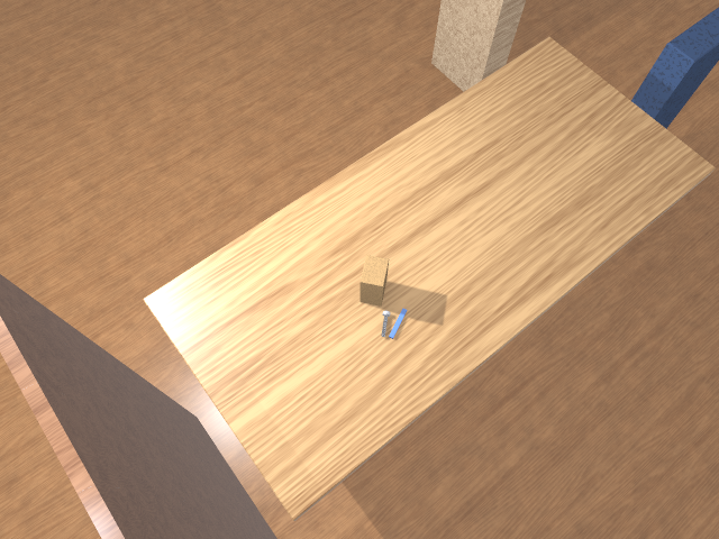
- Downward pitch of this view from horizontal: 65°
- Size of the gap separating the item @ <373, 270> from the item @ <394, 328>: 4.1 cm
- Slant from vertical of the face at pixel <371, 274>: 90°
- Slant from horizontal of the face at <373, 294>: 90°
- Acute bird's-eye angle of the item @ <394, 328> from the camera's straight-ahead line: 26°
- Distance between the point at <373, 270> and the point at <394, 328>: 13.4 cm
